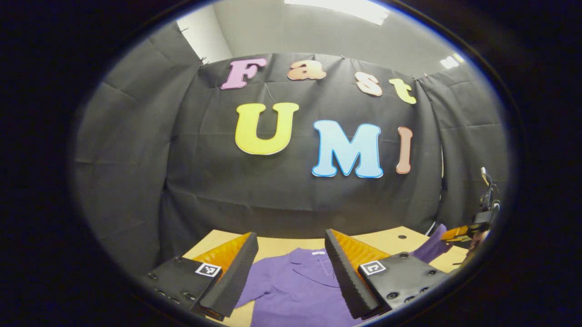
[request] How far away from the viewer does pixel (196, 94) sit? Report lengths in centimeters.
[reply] Approximately 74.5 centimeters
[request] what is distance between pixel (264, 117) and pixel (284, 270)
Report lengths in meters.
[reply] Approximately 0.781 meters
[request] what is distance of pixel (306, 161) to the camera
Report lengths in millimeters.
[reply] Approximately 691 millimeters
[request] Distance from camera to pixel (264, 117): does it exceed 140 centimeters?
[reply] Nope
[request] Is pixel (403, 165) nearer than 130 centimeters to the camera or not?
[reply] Yep
